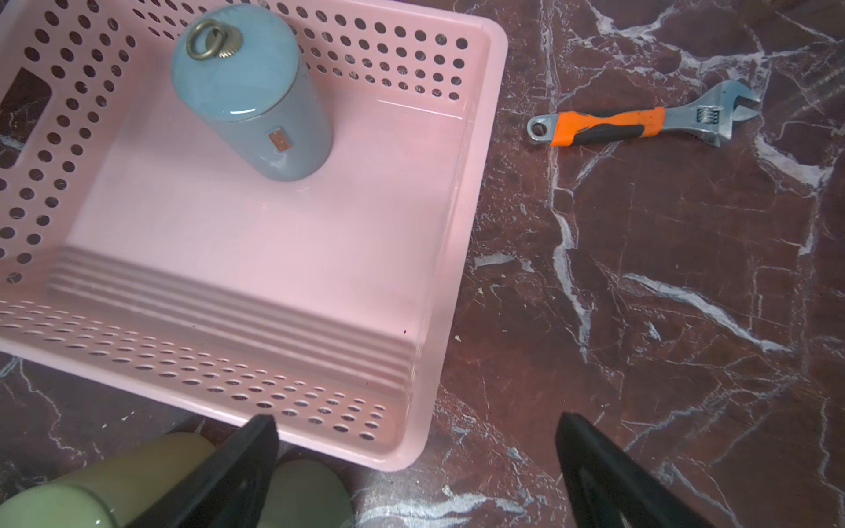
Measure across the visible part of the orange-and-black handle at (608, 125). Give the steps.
True span: about 11.4 cm
Edges: (527, 131), (663, 122)
Span in pixels = sqrt((663 - 527)^2 + (131 - 122)^2) = 136 px
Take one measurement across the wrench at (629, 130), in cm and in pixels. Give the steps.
True span: about 17.6 cm
Edges: (551, 145), (749, 108)
Span in pixels = sqrt((749 - 551)^2 + (145 - 108)^2) = 201 px
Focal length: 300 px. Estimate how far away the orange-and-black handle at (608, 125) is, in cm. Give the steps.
Distance from the camera = focal length * true span / span in pixels = 300 * 11.4 / 136 = 25.1 cm
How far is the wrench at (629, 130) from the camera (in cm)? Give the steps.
Distance from the camera = focal length * true span / span in pixels = 300 * 17.6 / 201 = 26.3 cm
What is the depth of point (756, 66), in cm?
27.9
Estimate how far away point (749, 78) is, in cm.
27.7
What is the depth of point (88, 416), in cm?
23.1
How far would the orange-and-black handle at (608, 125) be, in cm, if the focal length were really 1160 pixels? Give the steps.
Distance from the camera = focal length * true span / span in pixels = 1160 * 11.4 / 136 = 97.2 cm
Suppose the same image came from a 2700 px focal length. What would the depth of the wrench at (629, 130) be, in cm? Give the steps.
Distance from the camera = focal length * true span / span in pixels = 2700 * 17.6 / 201 = 236.4 cm
